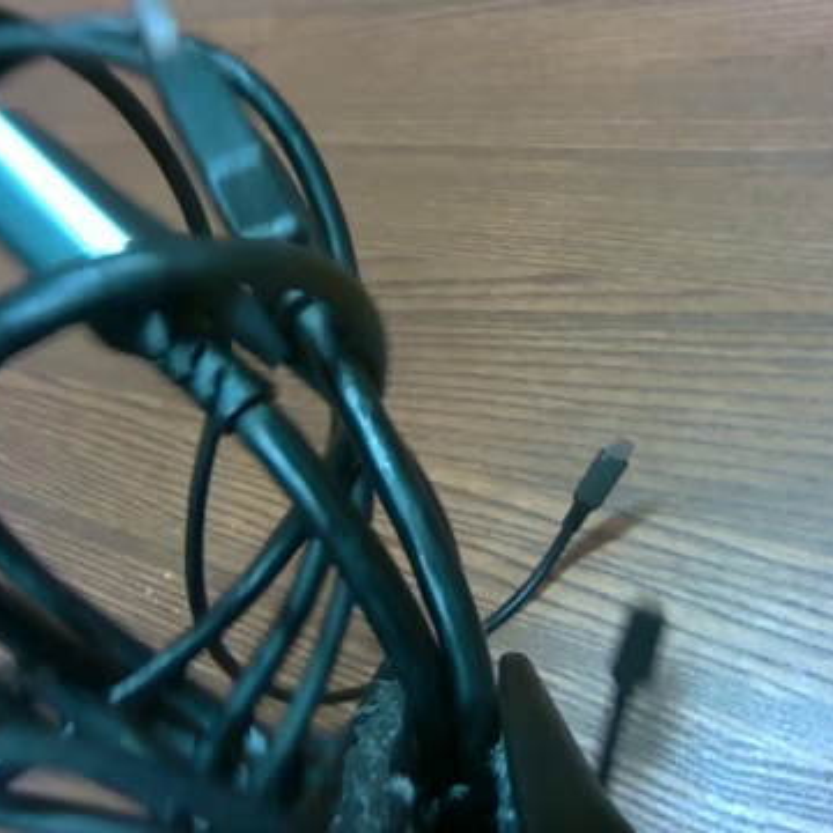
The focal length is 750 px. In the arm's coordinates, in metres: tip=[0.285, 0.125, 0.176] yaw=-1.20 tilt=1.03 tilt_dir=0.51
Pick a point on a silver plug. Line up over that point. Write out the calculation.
Silver plug: at (15, 172)
Spot straight below the gripper: (482, 688)
Gap right in the picture ≈ -0.053 m
Gap up in the picture ≈ 0.058 m
Picture right, in the arm's axes = (cos(yaw), sin(yaw)) = (cos(-1.20), sin(-1.20)) = (0.362, -0.932)
Picture up, in the arm's axes = (-sin(yaw), cos(yaw)) = (0.932, 0.362)
Move = gap right × picture right + gap up × picture up = -0.053 × (0.362, -0.932) + 0.058 × (0.932, 0.362) = (0.035, 0.070) m
New position = tip + move = (0.285, 0.125) + (0.035, 0.070) = (0.320, 0.195) m
Distance to move = √(0.035² + 0.070²) = 0.078 m
Lined up already (within 0.02 m)? 0.078 ≥ 0.02, so no
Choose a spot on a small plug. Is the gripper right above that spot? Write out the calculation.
Small plug: at (612, 463)
Spot straight below the gripper: (482, 688)
Gap right in the picture ≈ 0.009 m
Gap up in the picture ≈ 0.134 m
Picture right, in the arm's axes = (cos(yaw), sin(yaw)) = (cos(-1.20), sin(-1.20)) = (0.362, -0.932)
Picture up, in the arm's axes = (-sin(yaw), cos(yaw)) = (0.932, 0.362)
Move = gap right × picture right + gap up × picture up = 0.009 × (0.362, -0.932) + 0.134 × (0.932, 0.362) = (0.128, 0.040) m
New position = tip + move = (0.285, 0.125) + (0.128, 0.040) = (0.413, 0.165) m
Distance to move = √(0.128² + 0.040²) = 0.134 m
Lined up (within 0.02 m)? 0.134 ≥ 0.02, so no
